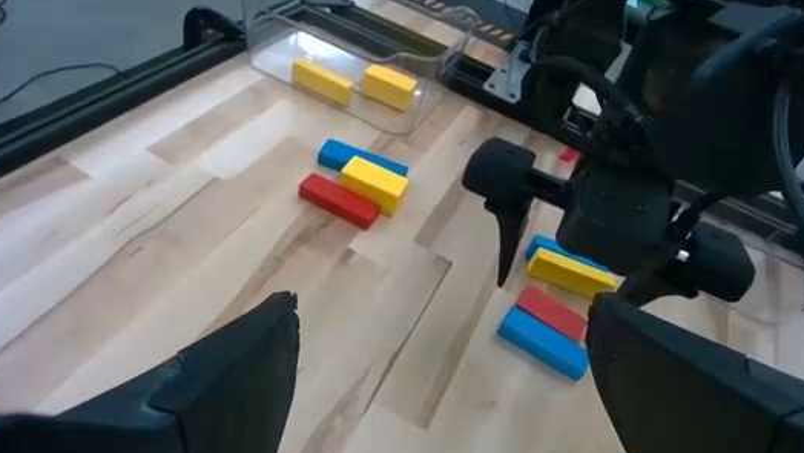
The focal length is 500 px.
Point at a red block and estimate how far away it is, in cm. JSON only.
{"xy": [322, 192], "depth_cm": 46.8}
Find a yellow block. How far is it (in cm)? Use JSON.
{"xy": [370, 181], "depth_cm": 46.9}
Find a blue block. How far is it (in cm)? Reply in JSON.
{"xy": [523, 330], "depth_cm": 40.8}
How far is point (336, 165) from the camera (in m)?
0.507
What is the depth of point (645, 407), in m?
0.084
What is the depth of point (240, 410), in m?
0.074
